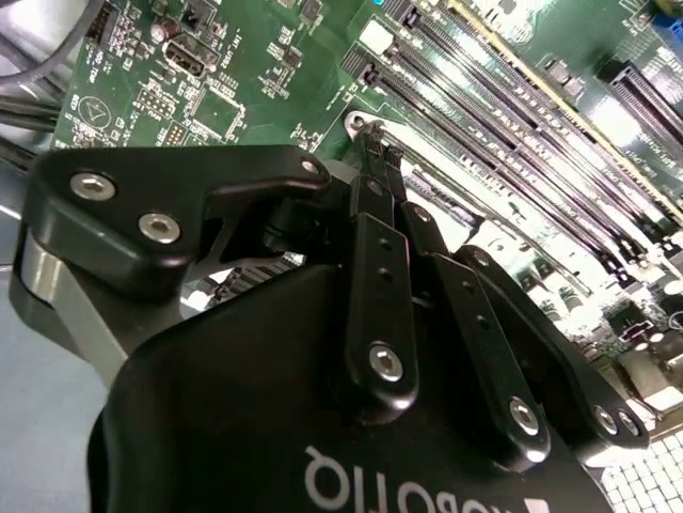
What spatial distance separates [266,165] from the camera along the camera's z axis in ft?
0.349

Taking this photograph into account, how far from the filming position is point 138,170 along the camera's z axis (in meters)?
0.082

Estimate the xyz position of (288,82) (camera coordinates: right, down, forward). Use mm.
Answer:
(-18, -62, 153)

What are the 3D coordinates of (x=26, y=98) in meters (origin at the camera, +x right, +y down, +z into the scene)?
(-0.130, -0.065, 0.173)

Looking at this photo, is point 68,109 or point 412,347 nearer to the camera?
point 412,347

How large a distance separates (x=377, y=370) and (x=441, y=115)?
117 millimetres

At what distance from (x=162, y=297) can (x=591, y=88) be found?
15.7 centimetres

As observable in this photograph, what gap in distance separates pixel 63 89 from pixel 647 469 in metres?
0.318

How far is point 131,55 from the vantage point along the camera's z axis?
0.489 feet

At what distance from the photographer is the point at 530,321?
10.9cm

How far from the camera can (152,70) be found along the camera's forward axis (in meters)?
0.152

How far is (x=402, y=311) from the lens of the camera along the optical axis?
0.082m

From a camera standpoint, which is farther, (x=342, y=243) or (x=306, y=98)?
(x=306, y=98)

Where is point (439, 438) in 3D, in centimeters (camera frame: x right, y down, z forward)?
(1.7, 3.1, 7.2)

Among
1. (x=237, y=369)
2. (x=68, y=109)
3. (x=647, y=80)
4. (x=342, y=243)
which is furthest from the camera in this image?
(x=68, y=109)

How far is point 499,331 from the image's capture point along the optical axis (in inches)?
3.69

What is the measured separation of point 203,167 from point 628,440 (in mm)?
108

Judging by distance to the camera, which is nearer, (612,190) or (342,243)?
(342,243)

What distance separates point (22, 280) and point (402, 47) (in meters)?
0.126

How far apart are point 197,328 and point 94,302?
0.019 metres

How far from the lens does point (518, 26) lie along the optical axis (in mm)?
139

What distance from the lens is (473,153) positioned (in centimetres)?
16.4

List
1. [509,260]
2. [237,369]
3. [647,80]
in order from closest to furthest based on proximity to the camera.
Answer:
1. [237,369]
2. [647,80]
3. [509,260]
